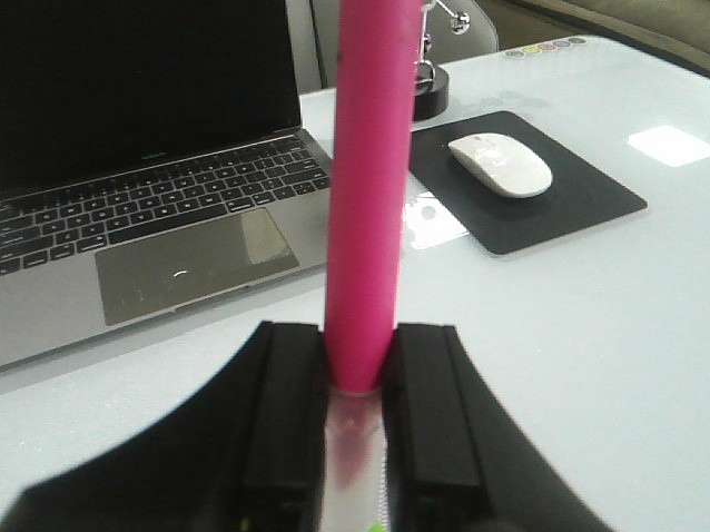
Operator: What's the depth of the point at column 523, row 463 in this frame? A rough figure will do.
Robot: 8 cm.
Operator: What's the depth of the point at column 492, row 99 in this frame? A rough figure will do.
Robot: 64 cm.
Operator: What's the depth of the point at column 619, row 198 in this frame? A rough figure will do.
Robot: 48 cm.
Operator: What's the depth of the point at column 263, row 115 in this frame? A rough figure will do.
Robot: 55 cm.
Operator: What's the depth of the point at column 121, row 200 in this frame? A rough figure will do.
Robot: 47 cm.
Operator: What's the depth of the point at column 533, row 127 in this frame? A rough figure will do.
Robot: 58 cm.
